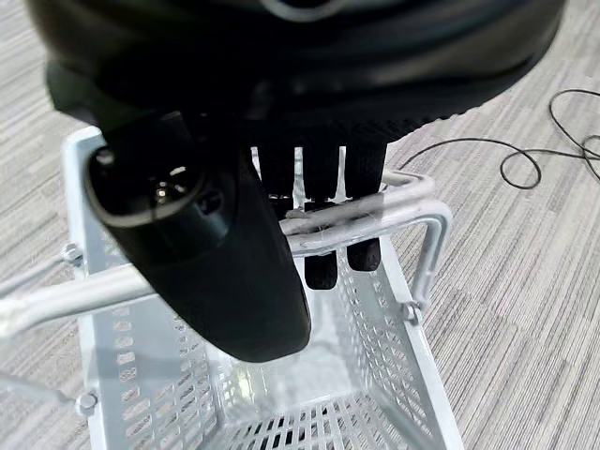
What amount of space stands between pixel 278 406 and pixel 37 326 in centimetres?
37.1

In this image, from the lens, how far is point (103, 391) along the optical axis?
0.755 feet

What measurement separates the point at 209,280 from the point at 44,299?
0.082m

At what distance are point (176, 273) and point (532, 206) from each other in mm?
909

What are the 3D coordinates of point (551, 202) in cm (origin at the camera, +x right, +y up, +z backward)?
(64.9, 8.1, -72.2)

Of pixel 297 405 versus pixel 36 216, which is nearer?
pixel 297 405

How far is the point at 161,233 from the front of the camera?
2.14 inches

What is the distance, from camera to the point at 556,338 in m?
0.584

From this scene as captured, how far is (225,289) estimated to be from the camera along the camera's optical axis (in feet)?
0.223

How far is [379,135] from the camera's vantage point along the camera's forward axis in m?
0.077

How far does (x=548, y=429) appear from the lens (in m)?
0.516

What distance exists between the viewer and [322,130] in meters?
0.068

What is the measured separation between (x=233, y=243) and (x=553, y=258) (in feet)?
2.824

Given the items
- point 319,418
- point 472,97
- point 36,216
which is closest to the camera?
point 472,97

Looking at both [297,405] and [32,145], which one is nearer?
[297,405]

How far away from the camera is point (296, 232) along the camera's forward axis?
0.103 m

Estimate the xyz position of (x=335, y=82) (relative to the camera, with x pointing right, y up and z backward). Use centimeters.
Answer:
(0.7, 2.9, -5.4)

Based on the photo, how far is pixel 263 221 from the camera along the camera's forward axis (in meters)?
0.068

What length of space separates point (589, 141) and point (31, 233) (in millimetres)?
1526

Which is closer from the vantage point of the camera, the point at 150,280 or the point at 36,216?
the point at 150,280

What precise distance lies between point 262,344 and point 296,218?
45 millimetres

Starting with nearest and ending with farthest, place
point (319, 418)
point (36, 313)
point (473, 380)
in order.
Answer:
point (36, 313) → point (319, 418) → point (473, 380)

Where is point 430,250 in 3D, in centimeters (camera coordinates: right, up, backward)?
(7.4, -0.9, -15.9)
